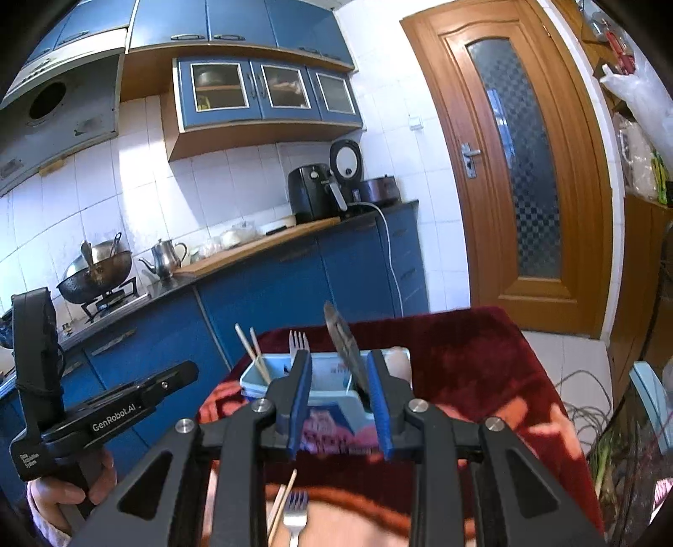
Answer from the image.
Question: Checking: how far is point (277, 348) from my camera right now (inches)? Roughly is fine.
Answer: I'd say 22 in.

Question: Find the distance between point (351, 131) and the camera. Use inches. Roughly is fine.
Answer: It's roughly 57 in from the lens.

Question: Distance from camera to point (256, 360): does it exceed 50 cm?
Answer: no

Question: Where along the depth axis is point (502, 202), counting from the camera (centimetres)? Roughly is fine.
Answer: It's roughly 104 cm from the lens.

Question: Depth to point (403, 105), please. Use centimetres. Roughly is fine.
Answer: Roughly 116 cm from the viewpoint.

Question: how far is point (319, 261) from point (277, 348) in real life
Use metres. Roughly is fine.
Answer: Looks like 0.46 m.

